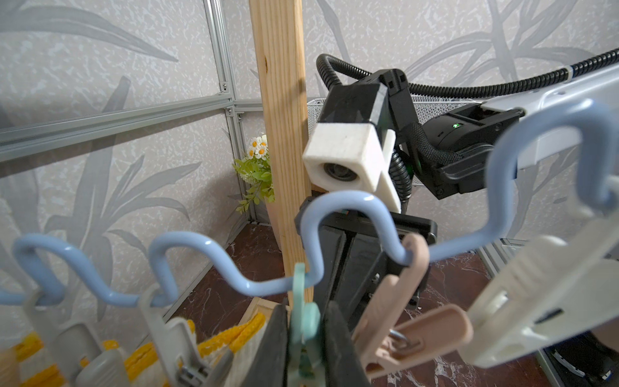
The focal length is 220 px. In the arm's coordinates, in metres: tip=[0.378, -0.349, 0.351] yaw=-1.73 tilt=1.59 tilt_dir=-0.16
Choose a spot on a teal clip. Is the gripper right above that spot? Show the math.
Teal clip: pixel (306, 367)
Spot straight below the gripper: (308, 315)
Error right in the image ~ 0.001 m
Error up in the image ~ -0.026 m
Image right, in the arm's axes = (cos(yaw), sin(yaw)) = (cos(-1.73), sin(-1.73)) = (-0.159, -0.987)
Image up, in the arm's axes = (-sin(yaw), cos(yaw)) = (0.987, -0.159)
Move = error right * image right + error up * image up = 0.001 * (-0.159, -0.987) + (-0.026) * (0.987, -0.159) = (-0.026, 0.003) m
Goal = tip + move = (0.378, -0.349) + (-0.026, 0.003) = (0.352, -0.346) m
Length of the move = sqrt((-0.026)**2 + 0.003**2) = 0.026 m
Lined up (within 0.02 m)? 0.026 >= 0.02, so no
